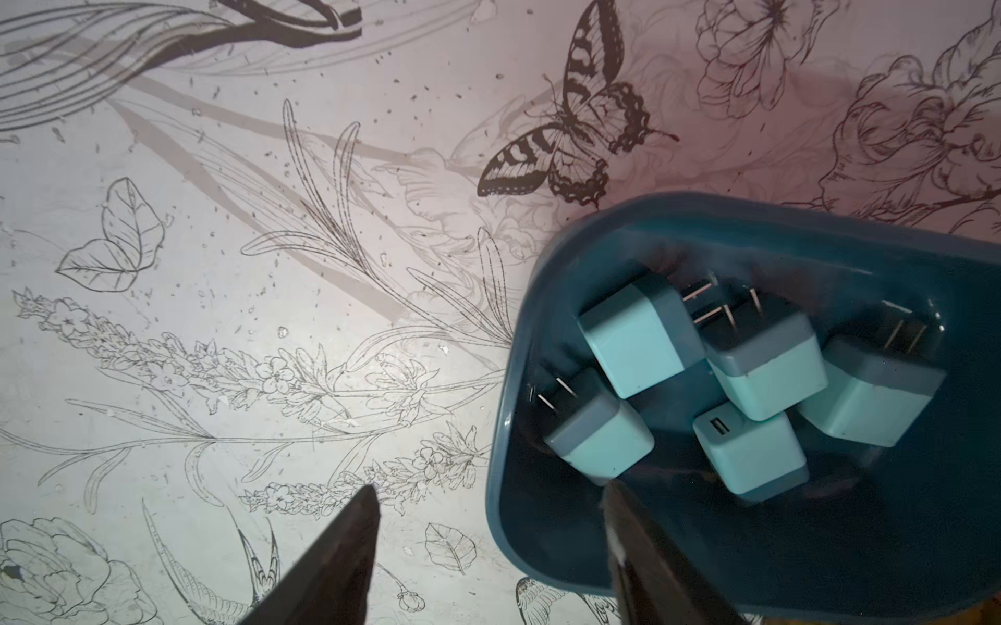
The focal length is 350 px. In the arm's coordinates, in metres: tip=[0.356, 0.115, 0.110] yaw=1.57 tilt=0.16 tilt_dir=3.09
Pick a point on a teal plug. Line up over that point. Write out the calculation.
Teal plug: at (756, 457)
Spot straight below the gripper: (494, 423)
Error right in the image ≈ 0.140 m
Error up in the image ≈ -0.049 m
Image right, in the arm's axes = (cos(yaw), sin(yaw)) = (cos(1.57), sin(1.57)) = (0.001, 1.000)
Image up, in the arm's axes = (-sin(yaw), cos(yaw)) = (-1.000, 0.001)
Move = error right × image right + error up × image up = 0.140 × (0.001, 1.000) + (-0.049) × (-1.000, 0.001) = (0.049, 0.140) m
Goal = tip + move = (0.356, 0.115) + (0.049, 0.140) = (0.405, 0.255) m
Length of the move = √(0.049² + 0.140²) = 0.148 m
Lined up already (within 0.02 m)? 0.148 ≥ 0.02, so no
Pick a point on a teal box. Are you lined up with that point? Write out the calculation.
Teal box: at (641, 333)
Spot straight below the gripper: (494, 423)
Error right in the image ≈ 0.067 m
Error up in the image ≈ 0.020 m
Image right, in the arm's axes = (cos(yaw), sin(yaw)) = (cos(1.57), sin(1.57)) = (0.001, 1.000)
Image up, in the arm's axes = (-sin(yaw), cos(yaw)) = (-1.000, 0.001)
Move = error right × image right + error up × image up = 0.067 × (0.001, 1.000) + 0.020 × (-1.000, 0.001) = (-0.020, 0.067) m
Goal = tip + move = (0.356, 0.115) + (-0.020, 0.067) = (0.336, 0.182) m
Length of the move = √((-0.020)² + 0.067²) = 0.070 m
Lined up (within 0.02 m)? 0.070 ≥ 0.02, so no
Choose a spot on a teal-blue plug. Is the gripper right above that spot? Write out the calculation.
Teal-blue plug: at (881, 389)
Spot straight below the gripper: (494, 423)
Error right in the image ≈ 0.188 m
Error up in the image ≈ -0.007 m (measured parallel to the ground, though from here the point appears above the landing spot)
Image right, in the arm's axes = (cos(yaw), sin(yaw)) = (cos(1.57), sin(1.57)) = (0.001, 1.000)
Image up, in the arm's axes = (-sin(yaw), cos(yaw)) = (-1.000, 0.001)
Move = error right × image right + error up × image up = 0.188 × (0.001, 1.000) + (-0.007) × (-1.000, 0.001) = (0.007, 0.188) m
Goal = tip + move = (0.356, 0.115) + (0.007, 0.188) = (0.363, 0.303) m
Length of the move = √(0.007² + 0.188²) = 0.188 m
Lined up (within 0.02 m)? 0.188 ≥ 0.02, so no
